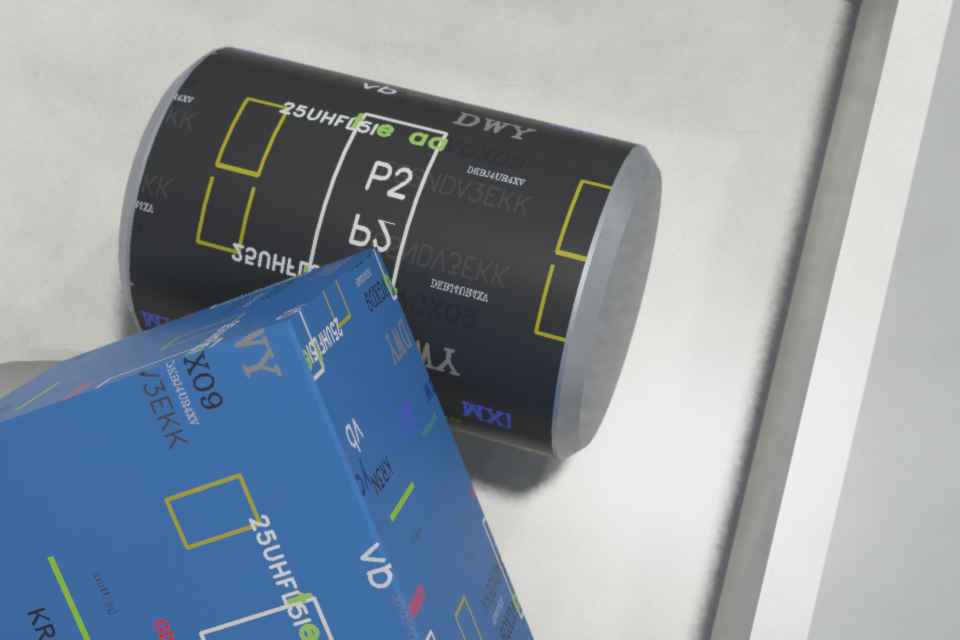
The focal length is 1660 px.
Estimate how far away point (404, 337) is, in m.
0.346
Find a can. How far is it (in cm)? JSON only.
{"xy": [442, 209], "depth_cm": 35.1}
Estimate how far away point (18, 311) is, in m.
0.448
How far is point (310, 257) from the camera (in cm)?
35.6
